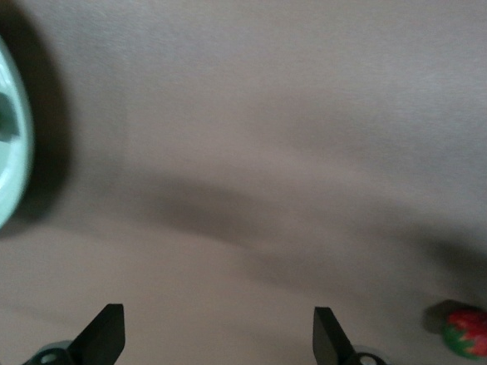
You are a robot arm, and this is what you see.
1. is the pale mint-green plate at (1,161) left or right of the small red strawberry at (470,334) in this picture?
Left
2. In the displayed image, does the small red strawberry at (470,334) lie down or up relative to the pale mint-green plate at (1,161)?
Down
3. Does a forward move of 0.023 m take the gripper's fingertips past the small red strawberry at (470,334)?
Nope
